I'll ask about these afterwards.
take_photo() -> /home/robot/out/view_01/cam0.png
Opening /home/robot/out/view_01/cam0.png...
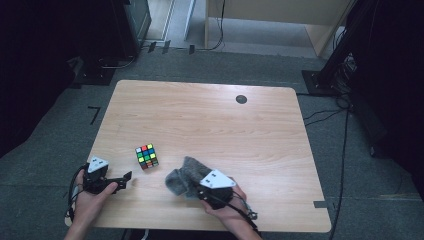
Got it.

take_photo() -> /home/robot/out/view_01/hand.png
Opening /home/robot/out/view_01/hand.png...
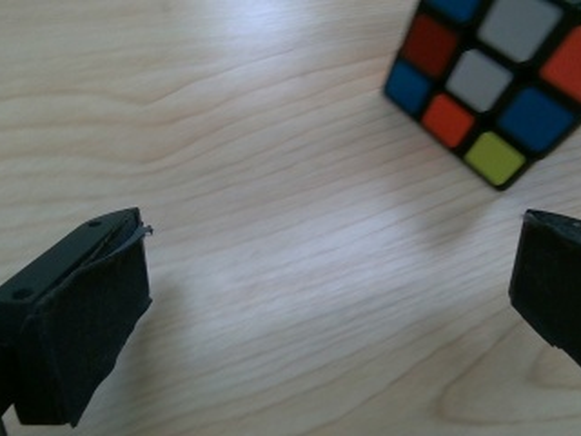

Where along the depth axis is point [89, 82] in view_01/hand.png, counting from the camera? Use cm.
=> The distance from the camera to point [89, 82] in view_01/hand.png comes out to 13.8 centimetres.
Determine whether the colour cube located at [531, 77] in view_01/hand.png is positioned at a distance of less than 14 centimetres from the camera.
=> yes
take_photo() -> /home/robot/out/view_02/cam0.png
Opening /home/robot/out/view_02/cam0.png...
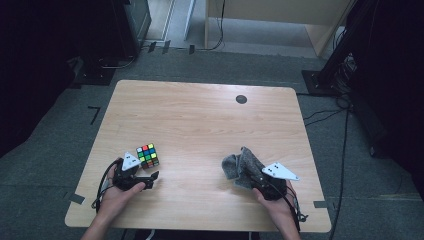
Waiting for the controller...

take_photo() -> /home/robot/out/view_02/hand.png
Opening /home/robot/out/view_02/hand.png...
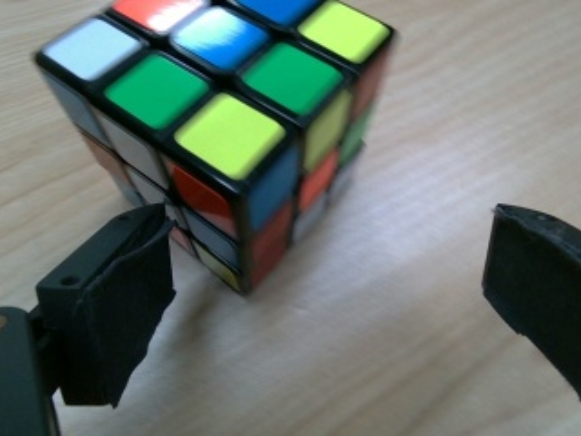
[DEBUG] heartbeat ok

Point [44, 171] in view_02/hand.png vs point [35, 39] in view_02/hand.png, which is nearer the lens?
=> Between point [44, 171] in view_02/hand.png and point [35, 39] in view_02/hand.png, the one more in the foreground is point [44, 171] in view_02/hand.png.
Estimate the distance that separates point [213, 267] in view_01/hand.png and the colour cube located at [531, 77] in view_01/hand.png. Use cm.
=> In the real scene, point [213, 267] in view_01/hand.png and the colour cube located at [531, 77] in view_01/hand.png are separated by 10.0 centimetres, point to point.
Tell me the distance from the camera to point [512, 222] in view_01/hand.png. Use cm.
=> Relative to the camera, point [512, 222] in view_01/hand.png sits at a depth of 12.6 centimetres.
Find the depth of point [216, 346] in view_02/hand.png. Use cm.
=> Point [216, 346] in view_02/hand.png lies at roughly 11.0 centimetres from the camera.
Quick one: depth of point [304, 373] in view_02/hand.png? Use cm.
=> Along the camera's viewing axis, point [304, 373] in view_02/hand.png is 10.8 centimetres out.
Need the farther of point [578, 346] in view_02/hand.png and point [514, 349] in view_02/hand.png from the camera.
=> Depth comparison of point [578, 346] in view_02/hand.png and point [514, 349] in view_02/hand.png: the farther is point [514, 349] in view_02/hand.png.
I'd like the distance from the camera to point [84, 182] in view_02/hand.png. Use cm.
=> In camera coordinates, point [84, 182] in view_02/hand.png has a depth of 13.2 centimetres.
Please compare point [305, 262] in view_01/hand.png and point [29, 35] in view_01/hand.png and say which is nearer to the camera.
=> Out of point [305, 262] in view_01/hand.png and point [29, 35] in view_01/hand.png, closest to the camera is point [305, 262] in view_01/hand.png.
